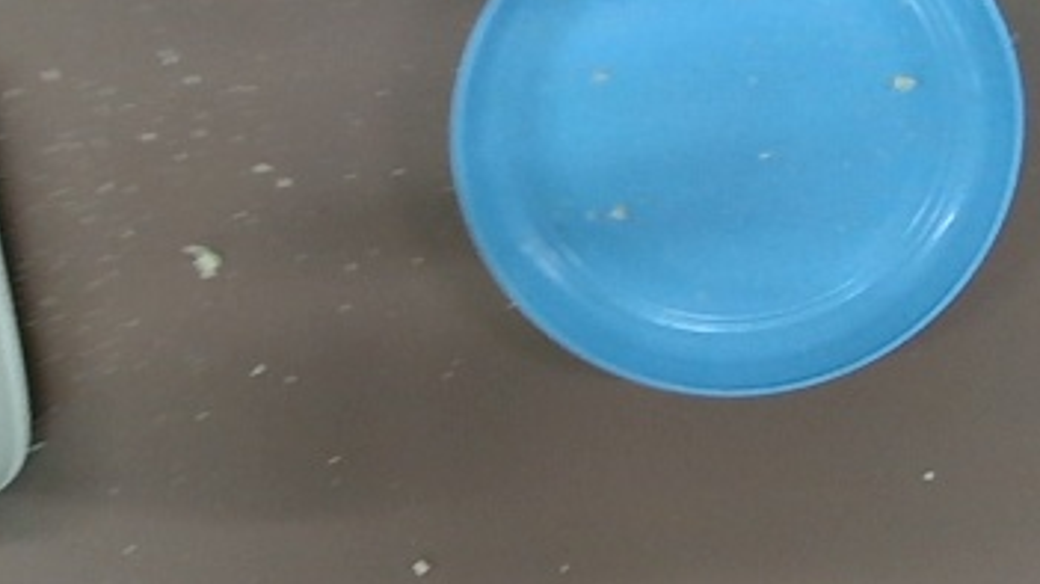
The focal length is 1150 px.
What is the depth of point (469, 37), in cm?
42.2
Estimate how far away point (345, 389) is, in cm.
48.0
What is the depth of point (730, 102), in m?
0.416
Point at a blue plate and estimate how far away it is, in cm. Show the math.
Pixel: (736, 120)
Edge pixels: (451, 127), (1020, 127)
Size in the image = 1020 - 451 = 569 px
Physical size: about 19.8 cm
Depth = focal length * physical size / size in the image = 1150 * 19.8 / 569 = 40.0 cm
